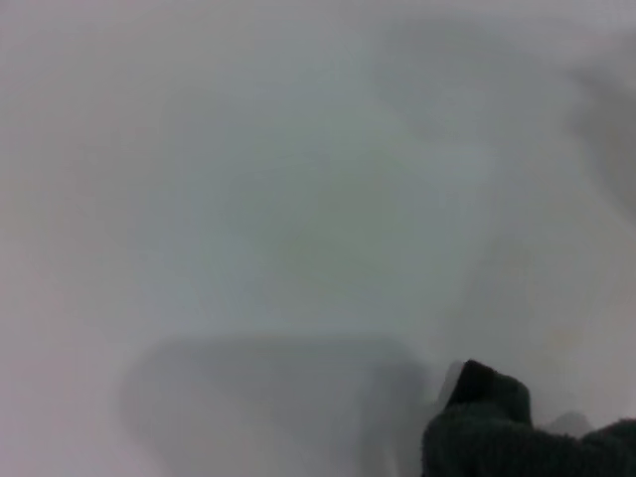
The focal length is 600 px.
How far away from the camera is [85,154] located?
0.858 feet

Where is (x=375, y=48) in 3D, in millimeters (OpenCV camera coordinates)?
(29, -88, 278)

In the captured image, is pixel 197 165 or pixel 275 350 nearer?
pixel 275 350

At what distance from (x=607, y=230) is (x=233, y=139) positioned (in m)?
0.16

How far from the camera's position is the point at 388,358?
22.1cm

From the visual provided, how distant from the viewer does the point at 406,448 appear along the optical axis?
0.21 meters

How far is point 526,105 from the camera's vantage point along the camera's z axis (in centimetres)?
26.2

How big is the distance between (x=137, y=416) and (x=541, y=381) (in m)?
0.14

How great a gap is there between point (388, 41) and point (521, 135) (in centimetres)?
7.5

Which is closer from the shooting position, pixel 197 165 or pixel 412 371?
pixel 412 371

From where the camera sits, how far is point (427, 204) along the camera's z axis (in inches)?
9.66

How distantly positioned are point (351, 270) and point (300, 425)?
0.06m

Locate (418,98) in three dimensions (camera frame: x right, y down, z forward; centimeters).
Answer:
(4.7, -6.2, 26.6)

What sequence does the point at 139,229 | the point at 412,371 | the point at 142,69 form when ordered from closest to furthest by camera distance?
the point at 412,371 → the point at 139,229 → the point at 142,69

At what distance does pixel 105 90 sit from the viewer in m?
0.27

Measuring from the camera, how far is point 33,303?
0.773ft

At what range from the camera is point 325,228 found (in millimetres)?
243

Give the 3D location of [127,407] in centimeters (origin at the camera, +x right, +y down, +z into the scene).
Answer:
(-6.6, 6.0, 21.8)

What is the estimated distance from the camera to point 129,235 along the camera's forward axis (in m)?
0.25

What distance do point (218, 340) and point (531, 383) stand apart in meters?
0.11

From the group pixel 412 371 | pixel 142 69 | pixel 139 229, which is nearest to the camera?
pixel 412 371

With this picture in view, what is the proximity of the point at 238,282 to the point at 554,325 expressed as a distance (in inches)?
4.67

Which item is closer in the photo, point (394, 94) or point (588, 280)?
point (588, 280)
